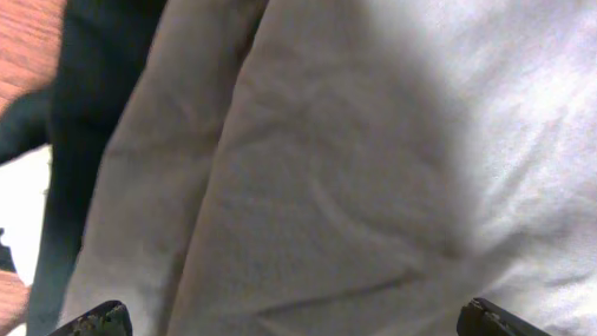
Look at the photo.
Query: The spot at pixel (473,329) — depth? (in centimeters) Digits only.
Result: 8.8
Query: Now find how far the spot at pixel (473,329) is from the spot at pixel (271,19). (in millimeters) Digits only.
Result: 103
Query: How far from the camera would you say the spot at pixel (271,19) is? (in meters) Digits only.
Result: 0.120
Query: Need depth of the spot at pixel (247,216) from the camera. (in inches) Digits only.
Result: 4.5
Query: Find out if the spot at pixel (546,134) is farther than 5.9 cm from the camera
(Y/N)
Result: Y.
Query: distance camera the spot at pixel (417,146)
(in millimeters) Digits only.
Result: 123
